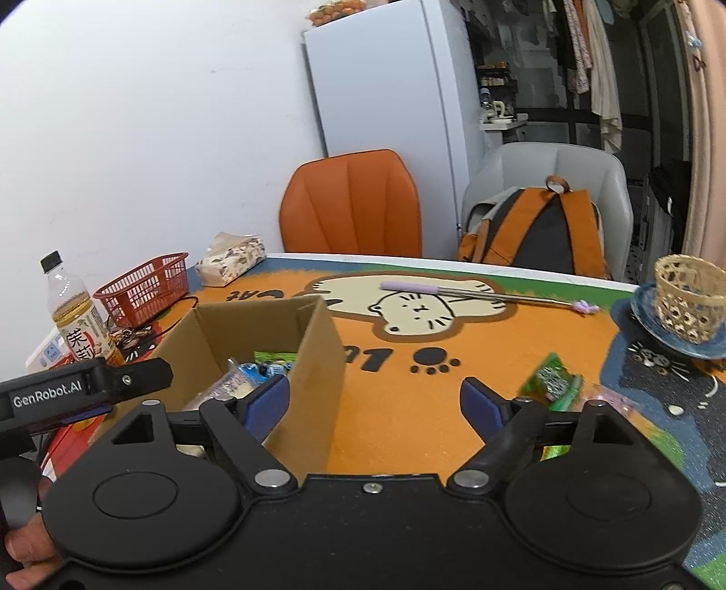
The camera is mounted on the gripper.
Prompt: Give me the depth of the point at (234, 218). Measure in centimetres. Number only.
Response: 94.2

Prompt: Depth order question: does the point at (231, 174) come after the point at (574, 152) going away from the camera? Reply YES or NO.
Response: YES.

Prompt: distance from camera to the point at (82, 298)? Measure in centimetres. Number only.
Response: 30.1

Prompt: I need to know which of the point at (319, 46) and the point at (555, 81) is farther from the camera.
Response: point at (555, 81)

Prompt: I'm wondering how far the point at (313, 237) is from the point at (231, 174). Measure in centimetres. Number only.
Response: 35.2

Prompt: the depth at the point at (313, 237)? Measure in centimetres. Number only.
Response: 111.9

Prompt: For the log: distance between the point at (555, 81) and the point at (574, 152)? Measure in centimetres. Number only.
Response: 245.5

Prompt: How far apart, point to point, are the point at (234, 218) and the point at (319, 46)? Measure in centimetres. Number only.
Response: 70.8

